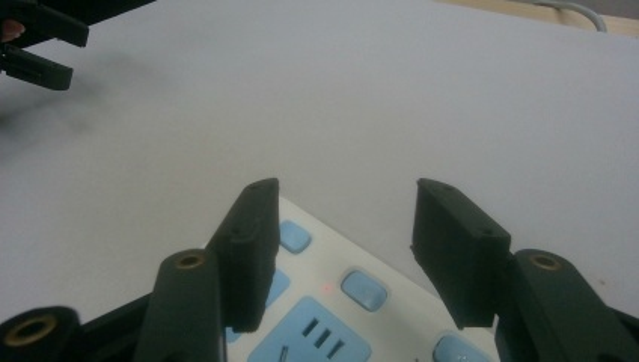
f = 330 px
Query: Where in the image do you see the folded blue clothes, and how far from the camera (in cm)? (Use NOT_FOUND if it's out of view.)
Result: NOT_FOUND
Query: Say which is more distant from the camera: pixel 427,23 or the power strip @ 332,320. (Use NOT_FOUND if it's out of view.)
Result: pixel 427,23
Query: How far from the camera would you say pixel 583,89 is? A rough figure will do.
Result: 25 centimetres
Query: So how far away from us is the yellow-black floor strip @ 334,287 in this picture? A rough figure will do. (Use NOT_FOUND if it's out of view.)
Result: NOT_FOUND
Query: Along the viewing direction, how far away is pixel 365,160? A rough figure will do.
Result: 23 centimetres
